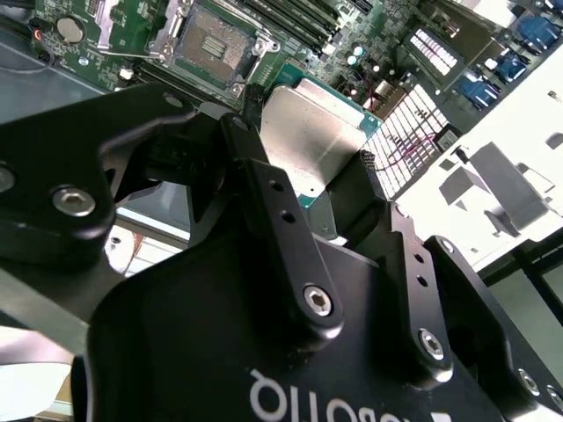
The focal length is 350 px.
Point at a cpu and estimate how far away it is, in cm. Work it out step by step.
Location: (313, 141)
Opposite edges: (270, 96), (345, 164)
Size in the image = √((345 − 270)² + (164 − 96)²) = 101 px
True size ≈ 4.6 cm
Depth = focal length × true size / size in the image = 350 × 4.6 / 101 = 15.9 cm
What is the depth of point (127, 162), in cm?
9.4
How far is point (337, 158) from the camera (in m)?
0.158
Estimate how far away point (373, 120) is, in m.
0.149
